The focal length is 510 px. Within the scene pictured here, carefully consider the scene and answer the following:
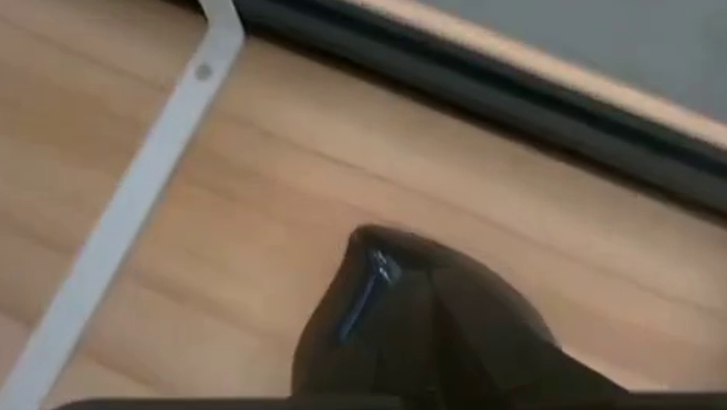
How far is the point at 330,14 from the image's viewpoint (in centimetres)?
19.5

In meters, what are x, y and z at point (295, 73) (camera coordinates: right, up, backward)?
(-0.027, 0.053, -0.207)

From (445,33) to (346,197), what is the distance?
7.2cm

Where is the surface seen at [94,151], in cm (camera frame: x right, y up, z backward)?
(-10.4, 2.1, -20.0)

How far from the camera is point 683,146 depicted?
0.593 ft

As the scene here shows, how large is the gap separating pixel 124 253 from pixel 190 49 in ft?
0.28

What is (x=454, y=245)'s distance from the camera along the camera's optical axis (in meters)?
0.19

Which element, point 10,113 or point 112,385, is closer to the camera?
point 112,385

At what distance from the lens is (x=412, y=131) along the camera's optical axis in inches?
7.89

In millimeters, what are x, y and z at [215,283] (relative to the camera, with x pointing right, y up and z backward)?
(-53, -28, -187)

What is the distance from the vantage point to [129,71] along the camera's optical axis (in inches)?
8.19

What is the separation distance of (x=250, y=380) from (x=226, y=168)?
0.257 feet

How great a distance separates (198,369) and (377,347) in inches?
5.16

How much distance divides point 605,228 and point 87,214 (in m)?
0.20

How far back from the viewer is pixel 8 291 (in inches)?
7.36

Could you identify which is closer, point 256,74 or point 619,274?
point 619,274

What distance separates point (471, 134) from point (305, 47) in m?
0.08

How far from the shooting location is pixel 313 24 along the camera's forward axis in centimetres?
19.6

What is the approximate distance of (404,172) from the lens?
0.644 feet

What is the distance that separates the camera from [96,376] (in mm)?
179

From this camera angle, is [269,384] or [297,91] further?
[297,91]
